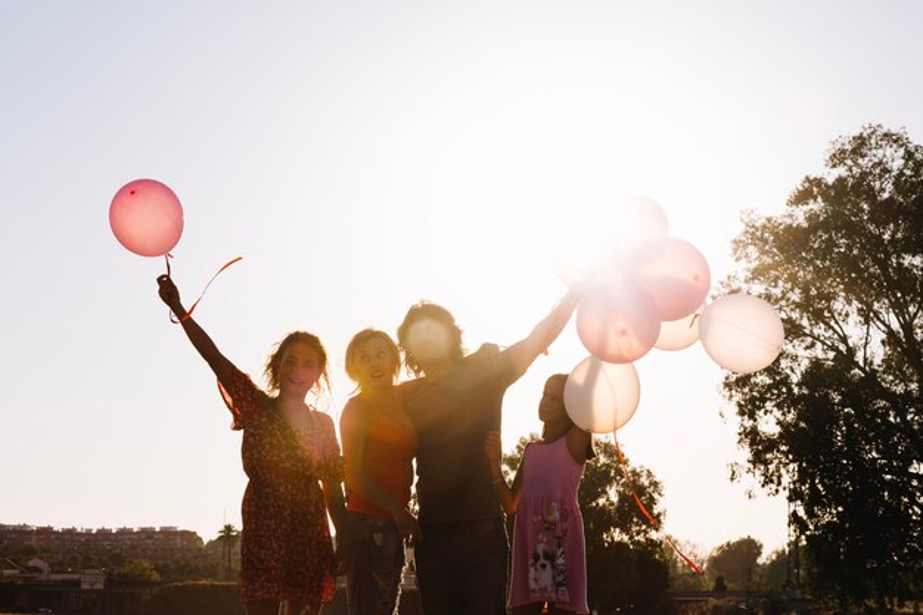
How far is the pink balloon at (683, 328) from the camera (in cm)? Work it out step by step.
Endpoints: (654, 347), (703, 306)
Physical span ≈ 34.7 cm
Apparent span = √((703 - 654)² + (347 - 306)²) = 64 px
Focal length ≈ 960 px
Depth = focal length · physical span / apparent span = 960 · 34.7 / 64 = 520.5 cm
